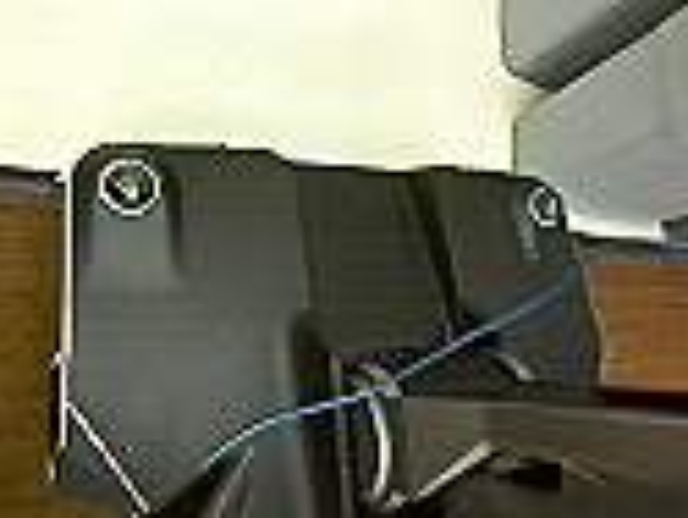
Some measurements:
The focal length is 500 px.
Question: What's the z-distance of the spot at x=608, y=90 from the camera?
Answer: 850 mm.

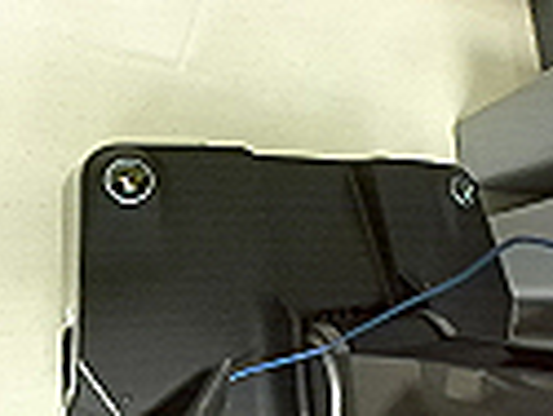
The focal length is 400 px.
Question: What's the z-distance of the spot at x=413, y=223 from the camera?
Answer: 624 mm.

